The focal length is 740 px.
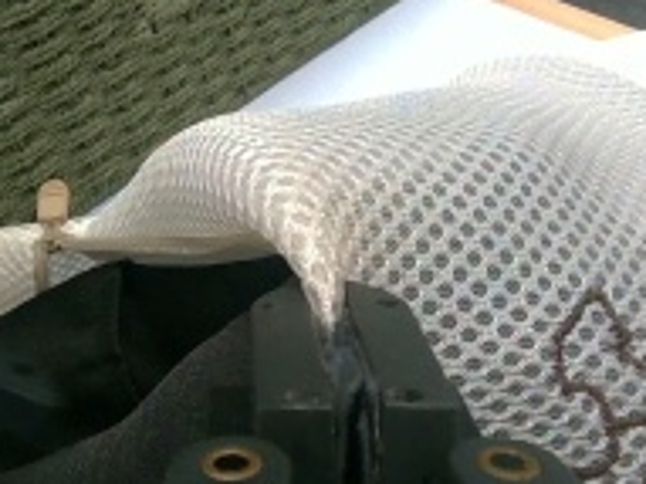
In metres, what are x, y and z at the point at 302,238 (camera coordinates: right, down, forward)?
(-0.004, 0.000, 0.124)

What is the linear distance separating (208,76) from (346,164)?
0.793 feet

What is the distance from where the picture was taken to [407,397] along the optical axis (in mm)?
81

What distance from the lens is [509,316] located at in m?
0.15

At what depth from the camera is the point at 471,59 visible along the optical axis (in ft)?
1.38

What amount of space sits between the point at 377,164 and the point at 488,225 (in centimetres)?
2.6

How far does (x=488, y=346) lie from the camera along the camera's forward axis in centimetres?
14.0

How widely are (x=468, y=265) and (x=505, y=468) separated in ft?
0.25

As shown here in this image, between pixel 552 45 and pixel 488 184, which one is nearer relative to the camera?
pixel 488 184

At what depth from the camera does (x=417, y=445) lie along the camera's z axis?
0.08 meters

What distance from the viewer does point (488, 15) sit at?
1.458 ft

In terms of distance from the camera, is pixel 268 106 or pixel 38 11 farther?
pixel 268 106

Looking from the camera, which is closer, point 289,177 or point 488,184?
point 289,177

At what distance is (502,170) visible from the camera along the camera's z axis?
170mm

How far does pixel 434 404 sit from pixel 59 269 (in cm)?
14.3

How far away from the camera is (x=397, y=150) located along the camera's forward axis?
0.16 m

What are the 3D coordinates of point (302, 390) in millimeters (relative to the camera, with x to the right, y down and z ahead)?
(-2, 17, 81)
